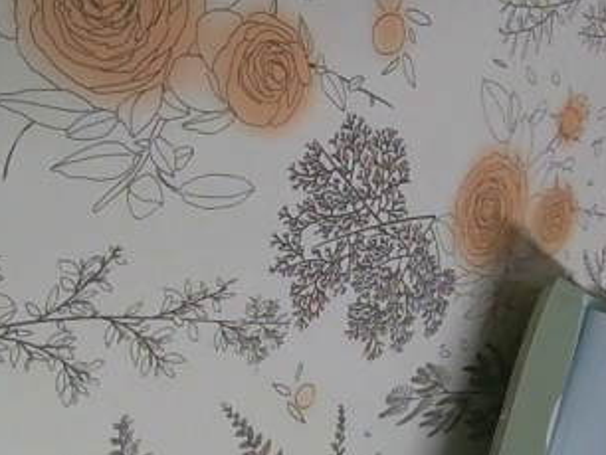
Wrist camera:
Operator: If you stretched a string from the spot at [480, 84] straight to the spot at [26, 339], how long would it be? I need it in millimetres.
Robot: 153
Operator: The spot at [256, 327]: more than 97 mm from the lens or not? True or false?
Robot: True.
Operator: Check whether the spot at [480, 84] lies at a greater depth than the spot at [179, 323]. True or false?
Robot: True.
